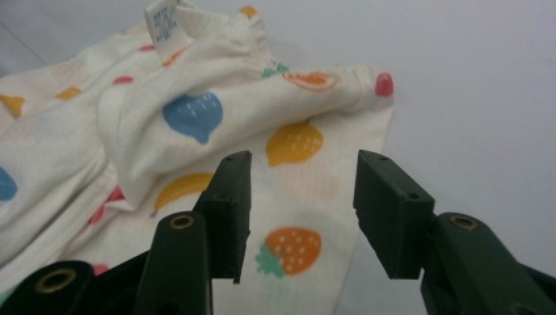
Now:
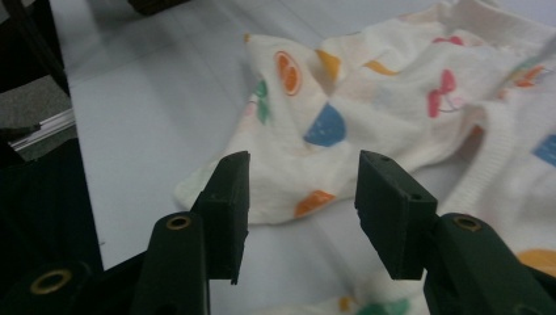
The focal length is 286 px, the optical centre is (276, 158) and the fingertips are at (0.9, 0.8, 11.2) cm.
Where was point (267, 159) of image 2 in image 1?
out of view
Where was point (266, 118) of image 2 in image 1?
out of view
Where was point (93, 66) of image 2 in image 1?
out of view
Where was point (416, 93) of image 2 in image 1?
[76, 111]
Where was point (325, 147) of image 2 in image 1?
[7, 201]
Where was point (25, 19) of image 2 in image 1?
out of view
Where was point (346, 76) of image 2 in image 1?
[25, 116]
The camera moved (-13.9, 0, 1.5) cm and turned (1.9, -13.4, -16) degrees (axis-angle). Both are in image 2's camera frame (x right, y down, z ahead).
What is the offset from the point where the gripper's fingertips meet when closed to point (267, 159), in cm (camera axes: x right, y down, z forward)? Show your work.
Same point in image 1: out of view, so can't triangulate
Depth: about 16.4 cm
Right of the camera = (x - centre x) * depth / focal length = (267 - 276) * 16.4 / 286 = -0.5 cm
Down from the camera = (y - centre y) * depth / focal length = (159 - 158) * 16.4 / 286 = 0.1 cm
From the fingertips = (right, down, depth) - fingertips = (-0.5, 0.1, 16.4) - (0.9, 0.8, 11.2) = (-1.4, -0.7, 5.2) cm
Is that point where the fingertips would close? no
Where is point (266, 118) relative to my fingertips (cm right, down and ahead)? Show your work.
Same point in image 1: out of view, so can't triangulate
Depth: about 17.3 cm
Right of the camera = (x - centre x) * depth / focal length = (266 - 276) * 17.3 / 286 = -0.6 cm
Down from the camera = (y - centre y) * depth / focal length = (118 - 158) * 17.3 / 286 = -2.4 cm
From the fingertips = (right, down, depth) - fingertips = (-0.6, -2.4, 17.3) - (0.9, 0.8, 11.2) = (-1.5, -3.2, 6.1) cm
Is that point where the fingertips would close? no
